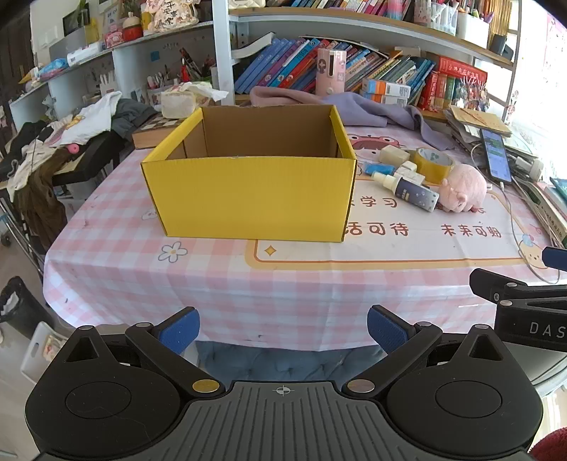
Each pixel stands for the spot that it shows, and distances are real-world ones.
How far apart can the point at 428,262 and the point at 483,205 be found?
246 millimetres

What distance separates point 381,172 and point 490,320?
1.063 ft

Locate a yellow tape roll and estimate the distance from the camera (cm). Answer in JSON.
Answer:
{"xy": [432, 163], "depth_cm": 43.2}

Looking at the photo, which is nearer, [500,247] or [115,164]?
[500,247]

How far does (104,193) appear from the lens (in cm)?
43.7

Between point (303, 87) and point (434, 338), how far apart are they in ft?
2.740

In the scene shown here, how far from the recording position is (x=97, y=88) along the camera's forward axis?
33.22 inches

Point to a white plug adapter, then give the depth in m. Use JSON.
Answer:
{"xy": [409, 172], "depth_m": 0.426}

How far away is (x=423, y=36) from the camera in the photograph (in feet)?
1.870

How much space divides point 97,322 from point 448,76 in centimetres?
127.3

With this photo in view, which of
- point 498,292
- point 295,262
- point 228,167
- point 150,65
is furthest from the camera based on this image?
point 150,65

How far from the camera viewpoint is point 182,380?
6.1 centimetres

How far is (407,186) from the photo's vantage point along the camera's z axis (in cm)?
38.8

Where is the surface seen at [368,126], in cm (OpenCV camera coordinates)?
(22.8, -32.6, 65.2)

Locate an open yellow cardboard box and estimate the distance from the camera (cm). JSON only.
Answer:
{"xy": [247, 198], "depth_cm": 29.6}

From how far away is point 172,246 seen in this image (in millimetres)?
334

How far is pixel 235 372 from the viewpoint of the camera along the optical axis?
0.855m

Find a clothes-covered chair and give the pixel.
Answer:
(53, 149)

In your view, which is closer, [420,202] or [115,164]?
[420,202]

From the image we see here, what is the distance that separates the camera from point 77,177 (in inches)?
21.01

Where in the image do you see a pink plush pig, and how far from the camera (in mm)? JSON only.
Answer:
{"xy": [462, 189], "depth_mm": 347}

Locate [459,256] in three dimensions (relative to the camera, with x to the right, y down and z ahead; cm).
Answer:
(25.0, 1.7, 32.0)
